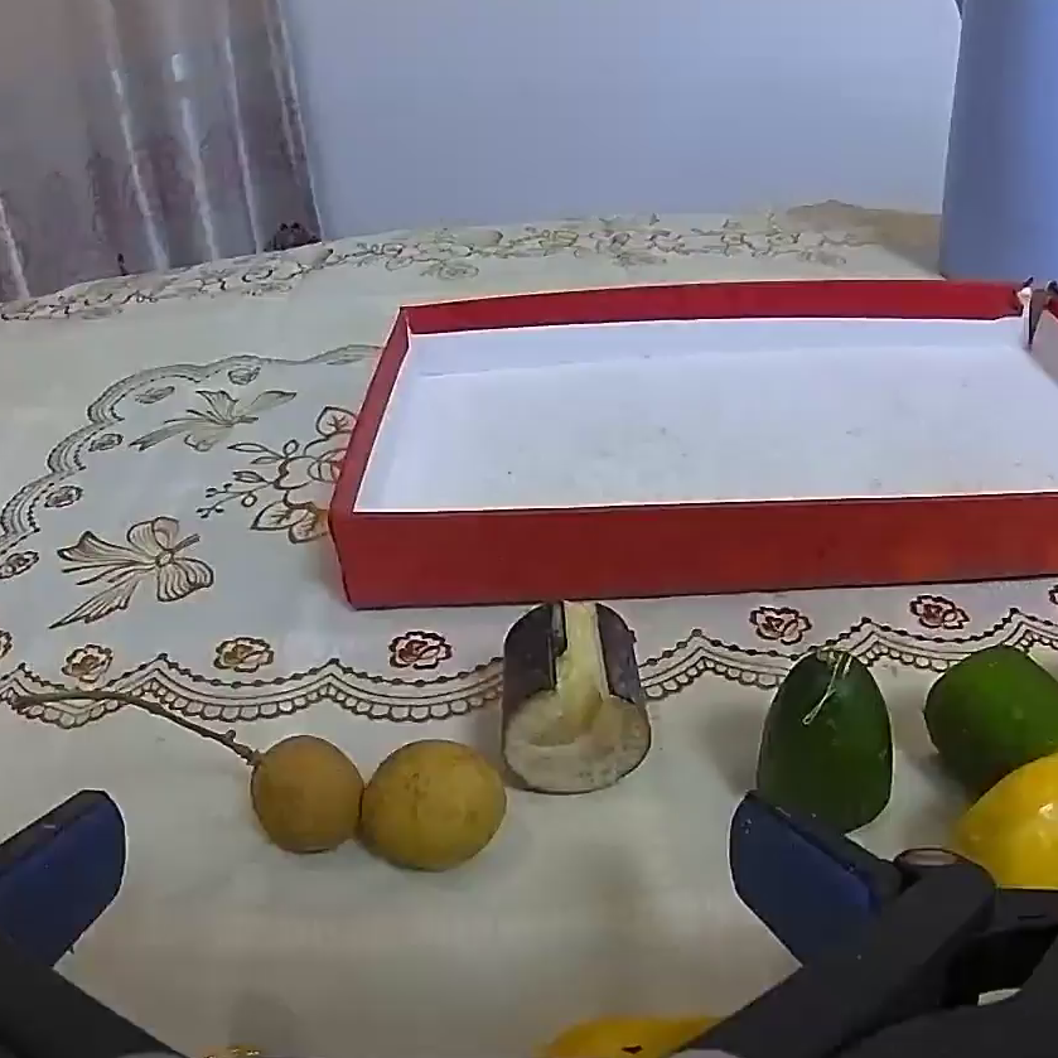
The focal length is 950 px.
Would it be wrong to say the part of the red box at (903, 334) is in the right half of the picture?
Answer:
No.
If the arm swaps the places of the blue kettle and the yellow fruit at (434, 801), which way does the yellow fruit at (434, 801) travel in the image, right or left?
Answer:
Right.
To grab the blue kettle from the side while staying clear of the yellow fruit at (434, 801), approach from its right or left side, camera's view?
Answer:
Right.
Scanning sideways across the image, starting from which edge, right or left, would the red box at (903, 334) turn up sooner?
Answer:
Right.
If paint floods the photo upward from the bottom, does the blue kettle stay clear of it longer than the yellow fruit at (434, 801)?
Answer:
Yes.
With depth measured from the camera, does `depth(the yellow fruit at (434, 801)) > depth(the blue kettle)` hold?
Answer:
No.
